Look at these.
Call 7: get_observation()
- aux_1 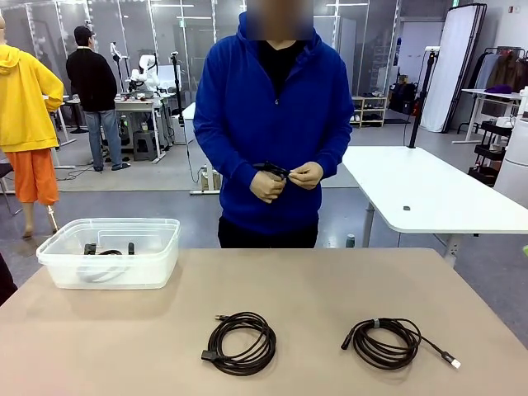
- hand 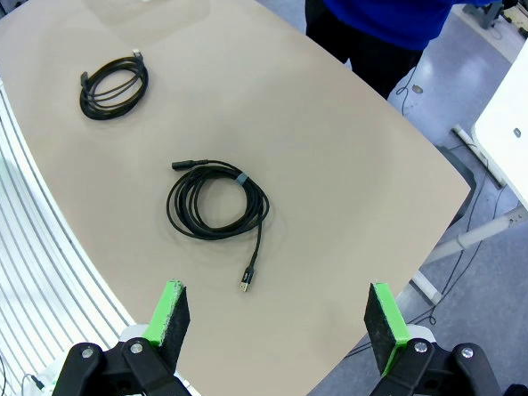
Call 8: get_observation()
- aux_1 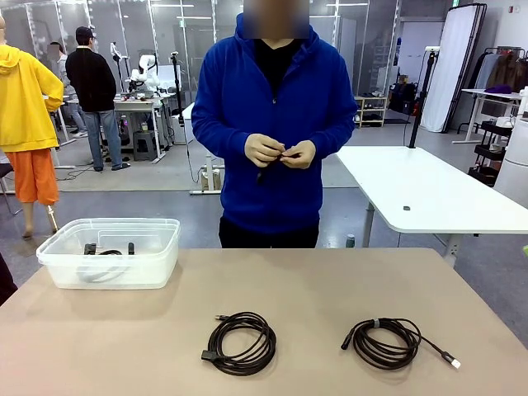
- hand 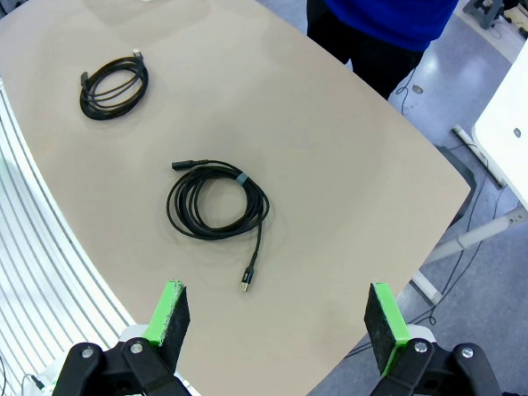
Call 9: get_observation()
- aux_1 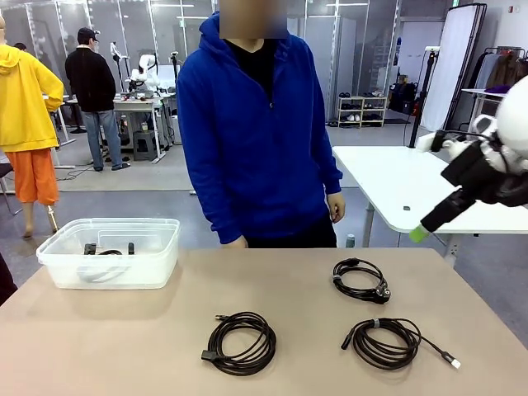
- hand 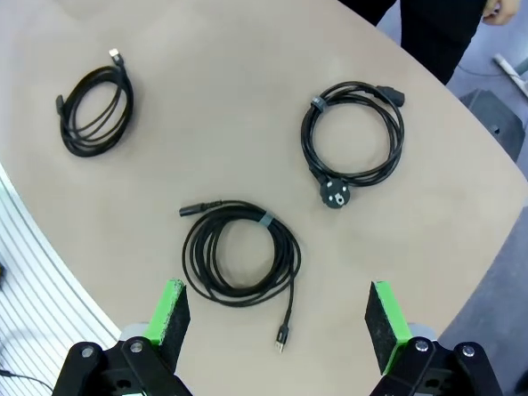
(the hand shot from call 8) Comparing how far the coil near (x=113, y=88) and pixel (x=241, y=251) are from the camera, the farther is the coil near (x=113, y=88).
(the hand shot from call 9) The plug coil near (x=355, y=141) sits 425 millimetres from the camera.
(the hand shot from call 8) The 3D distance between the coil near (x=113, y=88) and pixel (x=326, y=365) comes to 601 millimetres.
